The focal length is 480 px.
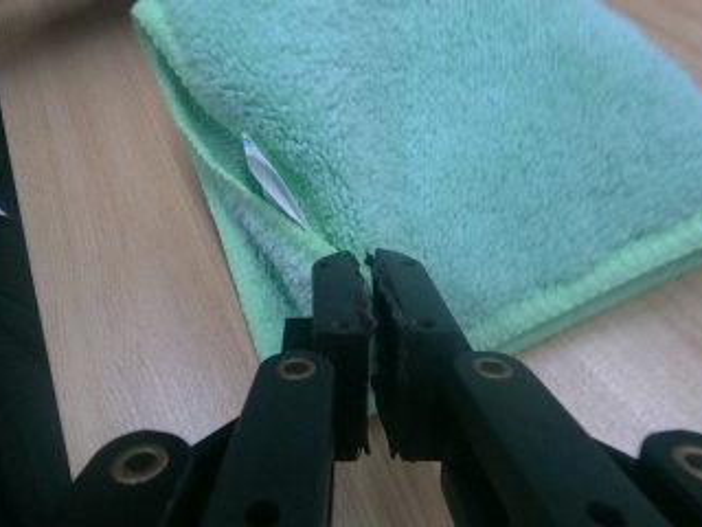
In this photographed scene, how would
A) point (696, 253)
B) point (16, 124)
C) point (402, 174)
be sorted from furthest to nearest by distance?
point (16, 124) → point (402, 174) → point (696, 253)

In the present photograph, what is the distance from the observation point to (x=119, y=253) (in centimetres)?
16.4

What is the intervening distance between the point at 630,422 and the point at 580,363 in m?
0.02

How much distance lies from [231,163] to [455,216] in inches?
2.49

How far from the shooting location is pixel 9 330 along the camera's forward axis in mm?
167

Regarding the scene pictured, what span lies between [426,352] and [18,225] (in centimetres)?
19.1

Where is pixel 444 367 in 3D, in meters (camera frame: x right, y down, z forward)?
(0.014, 0.016, 0.072)

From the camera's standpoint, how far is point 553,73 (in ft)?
0.42

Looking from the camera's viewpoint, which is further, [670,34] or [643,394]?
[670,34]

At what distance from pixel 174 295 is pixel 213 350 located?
0.03 meters

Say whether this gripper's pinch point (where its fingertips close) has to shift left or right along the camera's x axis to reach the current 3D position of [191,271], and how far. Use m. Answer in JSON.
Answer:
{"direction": "left", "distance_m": 0.054}

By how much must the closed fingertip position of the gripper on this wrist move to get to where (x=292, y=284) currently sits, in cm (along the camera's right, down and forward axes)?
(-1.6, -0.1, 0.4)

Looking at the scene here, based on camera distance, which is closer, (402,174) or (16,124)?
(402,174)

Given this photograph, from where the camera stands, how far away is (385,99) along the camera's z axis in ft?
0.45

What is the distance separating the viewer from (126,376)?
14.2 cm

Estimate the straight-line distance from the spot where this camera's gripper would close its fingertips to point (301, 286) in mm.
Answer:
14

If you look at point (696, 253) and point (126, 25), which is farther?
point (126, 25)

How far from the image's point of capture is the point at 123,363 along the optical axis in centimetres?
14.4

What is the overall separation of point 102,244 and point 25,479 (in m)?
0.08

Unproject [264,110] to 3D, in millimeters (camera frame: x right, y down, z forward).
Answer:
(-24, -41, 128)

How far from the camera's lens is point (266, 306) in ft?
0.40

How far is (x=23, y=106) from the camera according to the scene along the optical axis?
216mm

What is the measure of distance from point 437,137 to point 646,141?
0.05 m

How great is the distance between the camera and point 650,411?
111 millimetres

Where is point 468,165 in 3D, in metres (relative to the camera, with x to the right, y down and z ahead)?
(0.031, -0.026, 0.127)

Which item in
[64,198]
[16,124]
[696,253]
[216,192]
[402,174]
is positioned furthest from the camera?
[16,124]

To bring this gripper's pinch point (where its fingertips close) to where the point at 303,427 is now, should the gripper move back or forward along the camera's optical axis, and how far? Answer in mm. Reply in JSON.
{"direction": "back", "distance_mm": 56}
